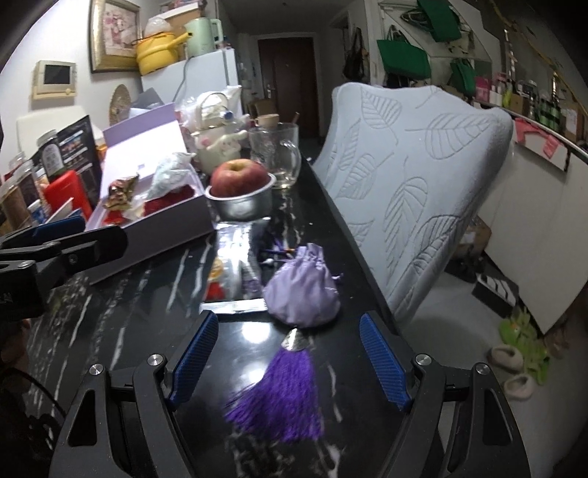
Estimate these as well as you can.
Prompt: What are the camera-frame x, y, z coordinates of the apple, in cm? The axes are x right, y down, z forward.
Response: (-6.7, -8.8, 25.9)

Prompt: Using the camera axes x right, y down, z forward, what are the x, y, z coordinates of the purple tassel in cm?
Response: (-0.7, 11.0, 12.9)

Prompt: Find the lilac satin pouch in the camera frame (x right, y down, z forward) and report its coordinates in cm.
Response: (0.9, 3.4, 17.5)

